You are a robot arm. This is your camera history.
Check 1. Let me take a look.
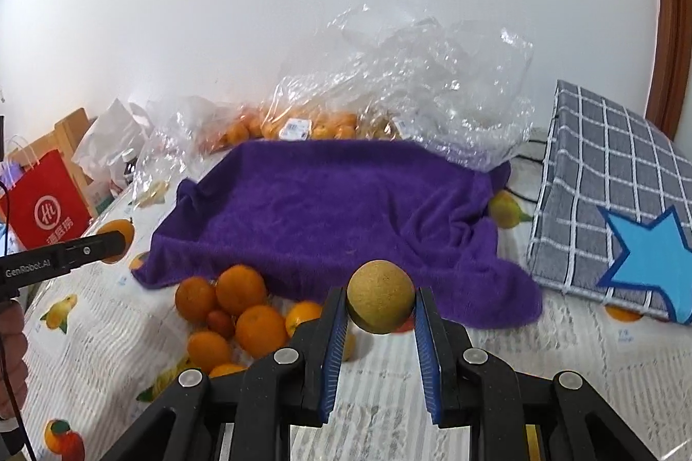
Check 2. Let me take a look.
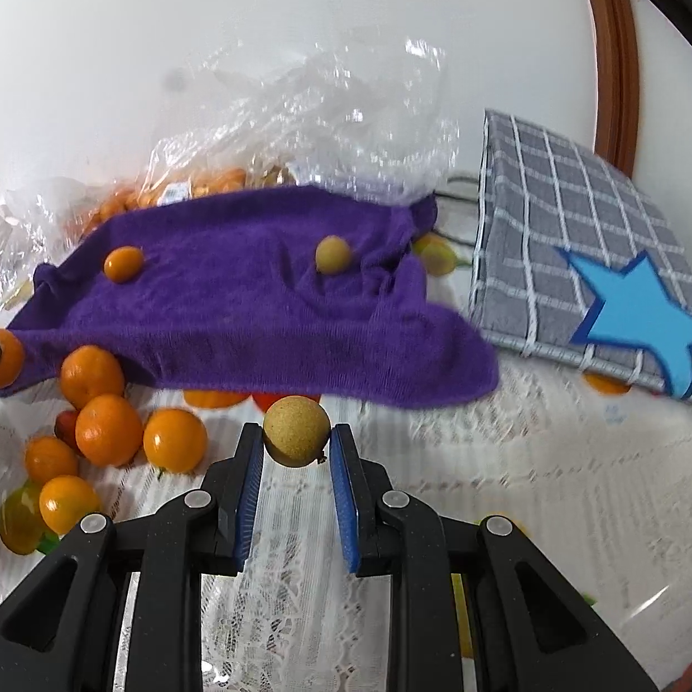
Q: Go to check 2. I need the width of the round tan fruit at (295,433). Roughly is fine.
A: 23mm
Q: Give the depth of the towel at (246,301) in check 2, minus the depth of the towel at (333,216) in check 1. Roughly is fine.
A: -87mm
